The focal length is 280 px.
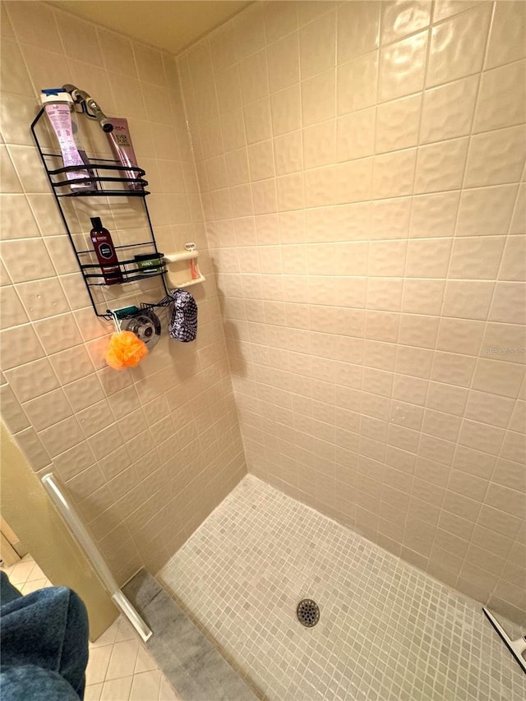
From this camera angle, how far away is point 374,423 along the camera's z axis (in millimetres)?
1150

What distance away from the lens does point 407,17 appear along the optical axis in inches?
26.4

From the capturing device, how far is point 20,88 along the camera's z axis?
734 millimetres

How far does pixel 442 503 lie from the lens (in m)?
1.09

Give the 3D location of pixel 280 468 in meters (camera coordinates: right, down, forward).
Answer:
(0.10, 0.68, 1.65)

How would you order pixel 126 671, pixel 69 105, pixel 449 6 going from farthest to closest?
pixel 126 671
pixel 69 105
pixel 449 6

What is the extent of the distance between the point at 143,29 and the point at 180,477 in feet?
5.67

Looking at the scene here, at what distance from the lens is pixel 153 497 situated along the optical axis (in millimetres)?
1299

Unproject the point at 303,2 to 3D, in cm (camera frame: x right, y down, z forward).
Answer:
(11, -95, 78)

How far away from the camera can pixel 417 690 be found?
972 millimetres

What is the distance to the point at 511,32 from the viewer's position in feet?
1.95

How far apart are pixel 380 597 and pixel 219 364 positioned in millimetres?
1261

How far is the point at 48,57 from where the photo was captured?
30.3 inches

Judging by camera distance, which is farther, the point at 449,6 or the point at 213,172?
the point at 213,172

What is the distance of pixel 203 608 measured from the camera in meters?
1.26

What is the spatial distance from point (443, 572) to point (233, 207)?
1770 millimetres

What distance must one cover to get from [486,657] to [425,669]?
0.76 feet

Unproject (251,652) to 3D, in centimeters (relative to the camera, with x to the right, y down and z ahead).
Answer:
(-4, 119, 112)

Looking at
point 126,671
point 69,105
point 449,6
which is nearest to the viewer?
point 449,6

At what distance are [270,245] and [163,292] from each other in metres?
0.48

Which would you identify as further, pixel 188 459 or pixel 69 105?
pixel 188 459

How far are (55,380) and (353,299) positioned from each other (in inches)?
40.4

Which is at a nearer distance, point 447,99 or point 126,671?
point 447,99
